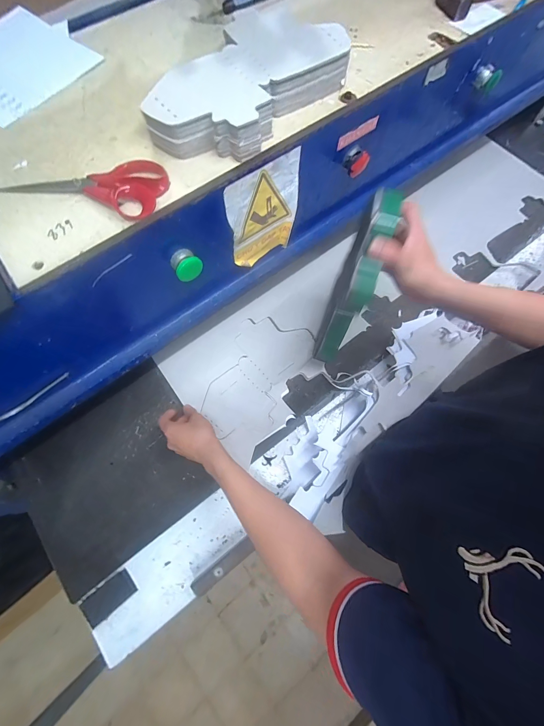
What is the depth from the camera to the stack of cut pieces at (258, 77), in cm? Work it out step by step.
Edges: (165, 152), (334, 22)
Physical size across the view ≈ 29.1 cm
Size in pixels = √((334 − 165)² + (152 − 22)²) = 213 px
Focal length ≈ 300 px
Depth = focal length × physical size ÷ size in pixels = 300 × 29.1 ÷ 213 = 41.0 cm
